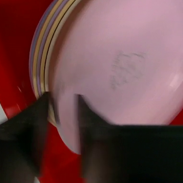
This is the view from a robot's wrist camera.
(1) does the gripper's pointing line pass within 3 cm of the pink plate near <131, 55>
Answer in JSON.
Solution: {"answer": false}
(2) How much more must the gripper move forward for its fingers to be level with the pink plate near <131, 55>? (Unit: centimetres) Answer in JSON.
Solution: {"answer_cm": 6}
